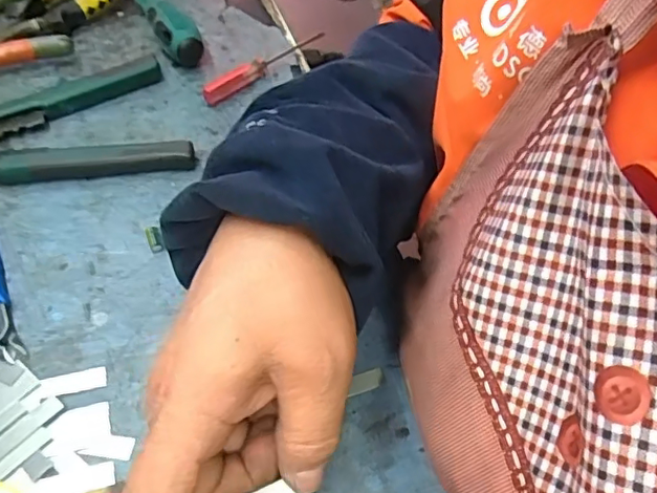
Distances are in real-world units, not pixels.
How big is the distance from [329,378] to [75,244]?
23.3 centimetres

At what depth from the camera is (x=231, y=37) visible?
52.6 cm

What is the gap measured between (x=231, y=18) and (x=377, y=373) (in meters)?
0.36

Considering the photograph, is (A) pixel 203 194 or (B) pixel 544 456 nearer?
(B) pixel 544 456

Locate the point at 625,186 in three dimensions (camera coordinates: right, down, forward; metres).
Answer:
(0.086, -0.017, 0.168)

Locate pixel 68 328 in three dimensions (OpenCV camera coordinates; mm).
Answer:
(-148, 49, 351)

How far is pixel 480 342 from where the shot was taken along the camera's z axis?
0.23 m

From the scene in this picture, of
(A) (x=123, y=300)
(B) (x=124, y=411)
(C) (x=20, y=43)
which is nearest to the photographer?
(B) (x=124, y=411)

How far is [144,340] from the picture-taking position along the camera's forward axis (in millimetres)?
347

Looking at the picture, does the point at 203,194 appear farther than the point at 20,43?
No

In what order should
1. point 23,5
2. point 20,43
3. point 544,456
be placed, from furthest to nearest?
point 23,5 > point 20,43 > point 544,456

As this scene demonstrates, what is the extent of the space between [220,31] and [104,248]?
233 mm

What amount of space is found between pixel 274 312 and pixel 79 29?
1.306 feet

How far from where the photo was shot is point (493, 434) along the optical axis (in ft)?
0.72

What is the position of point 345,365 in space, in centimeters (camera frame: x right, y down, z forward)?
(0.7, 4.7, 22.8)

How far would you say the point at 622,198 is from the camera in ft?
0.56

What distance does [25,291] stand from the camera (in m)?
0.37

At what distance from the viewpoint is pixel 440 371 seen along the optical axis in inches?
9.61

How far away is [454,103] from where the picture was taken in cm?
25.9

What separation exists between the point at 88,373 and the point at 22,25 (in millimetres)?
319

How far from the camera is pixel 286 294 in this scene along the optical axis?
0.23 metres

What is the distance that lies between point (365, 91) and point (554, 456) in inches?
7.54

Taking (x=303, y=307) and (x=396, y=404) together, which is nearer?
(x=303, y=307)
